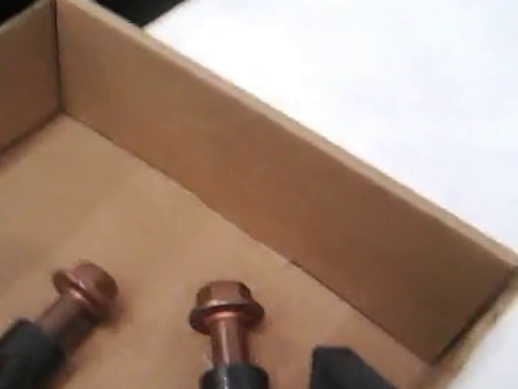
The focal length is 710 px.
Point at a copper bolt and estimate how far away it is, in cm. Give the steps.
Position in the image: (87, 289)
Edge pixels: (50, 332), (101, 269)
Size in pixels = √((101 − 50)² + (332 − 269)²) = 81 px
True size ≈ 2.3 cm
Depth = focal length × true size ÷ size in pixels = 710 × 2.3 ÷ 81 = 20.2 cm
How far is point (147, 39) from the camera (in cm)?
19.9
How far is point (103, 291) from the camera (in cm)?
19.6
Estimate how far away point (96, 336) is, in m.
0.20
